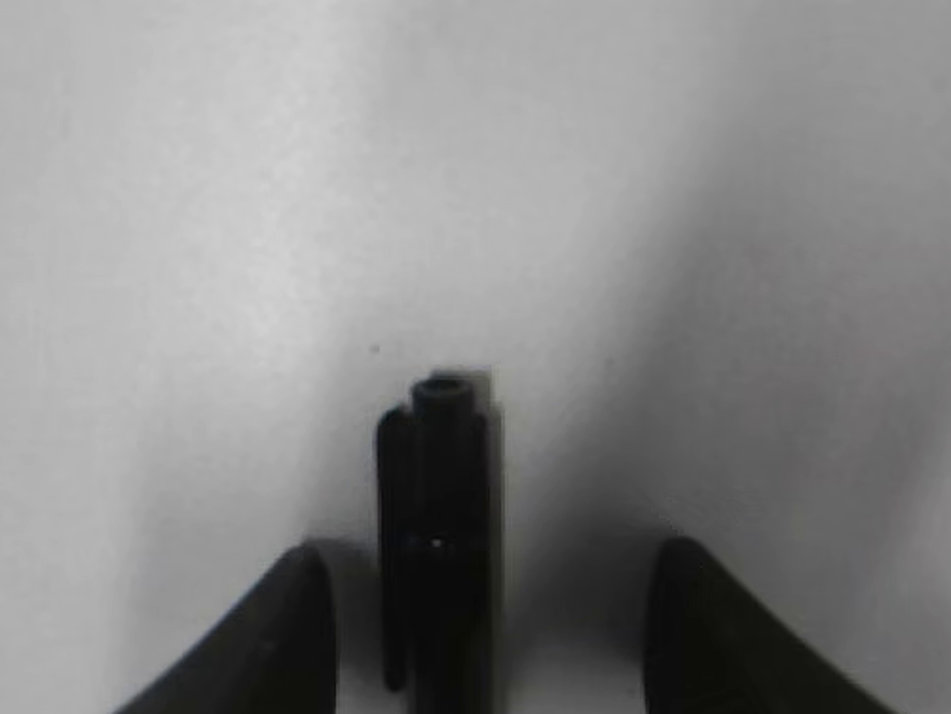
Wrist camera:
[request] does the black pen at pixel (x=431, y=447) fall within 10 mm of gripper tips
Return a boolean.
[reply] false
